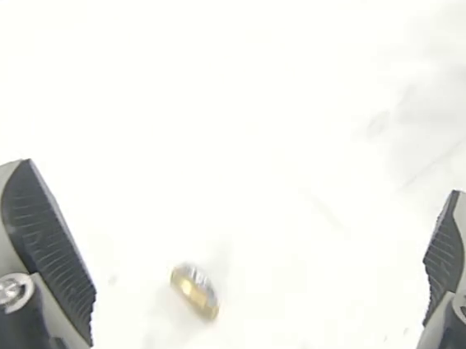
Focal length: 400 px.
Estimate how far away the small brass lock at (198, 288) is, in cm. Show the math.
Physical size: about 5.0 cm
Edge pixels: (176, 265), (219, 311)
Size in the image = sqrt((219 - 176)^2 + (311 - 265)^2) = 63 px
Distance from the camera = focal length * physical size / size in the image = 400 * 5.0 / 63 = 31.7 cm
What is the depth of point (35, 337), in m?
0.07
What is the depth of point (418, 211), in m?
0.40
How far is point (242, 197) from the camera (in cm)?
36.8
